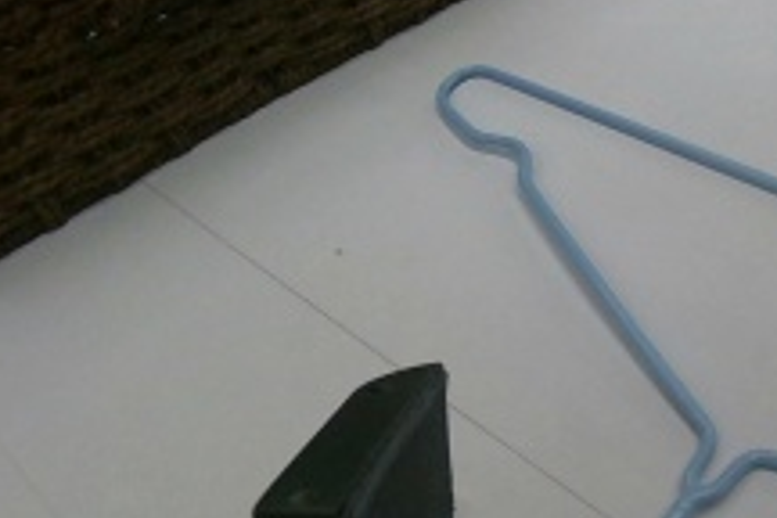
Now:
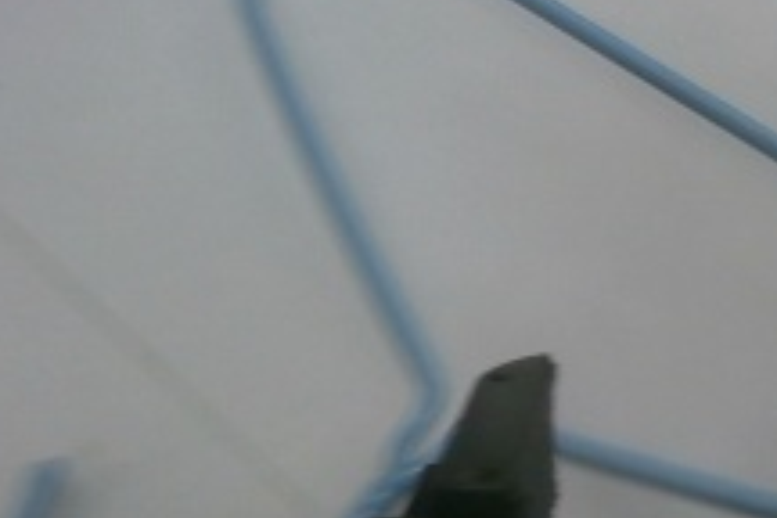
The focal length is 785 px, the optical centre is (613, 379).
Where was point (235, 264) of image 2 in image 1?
[542, 359]
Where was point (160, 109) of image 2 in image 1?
[472, 262]
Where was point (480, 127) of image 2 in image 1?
[711, 258]
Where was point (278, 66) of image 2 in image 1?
[554, 229]
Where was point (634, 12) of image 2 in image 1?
out of view
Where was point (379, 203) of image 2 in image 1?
[644, 312]
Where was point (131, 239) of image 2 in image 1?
[462, 347]
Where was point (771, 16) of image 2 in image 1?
out of view
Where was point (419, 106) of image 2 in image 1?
[662, 247]
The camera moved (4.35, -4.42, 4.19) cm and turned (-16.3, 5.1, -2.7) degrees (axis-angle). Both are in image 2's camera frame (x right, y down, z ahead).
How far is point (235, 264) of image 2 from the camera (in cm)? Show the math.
Match in image 1: (542, 359)
Lens distortion: small
Corrected for the turn = (542, 359) rotated by (16.3, -5.1, 2.7) degrees = (471, 120)
Disparity in x = 471 - 235 = 236 px
Pixels from centre = 471 - 613 = -142 px
Depth = (focal length * move right - pixels from centre * move ahead) / disparity = (785 * 4.35 - (-142) * 4.19) / 236 = (3414.75 - (-594.98)) / 236 = 4009.73 / 236 = 17.0 cm
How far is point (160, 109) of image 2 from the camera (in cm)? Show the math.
Match in image 1: (472, 262)
Lens distortion: small
Corrected for the turn = (472, 262) rotated by (16.3, -5.1, 2.7) degrees = (394, 2)
Disparity in x = 394 - 160 = 234 px
Pixels from centre = 394 - 613 = -219 px
Depth = (focal length * move right - pixels from centre * move ahead) / disparity = (785 * 4.35 - (-219) * 4.19) / 234 = (3414.75 - (-917.61)) / 234 = 4332.36 / 234 = 18.5 cm
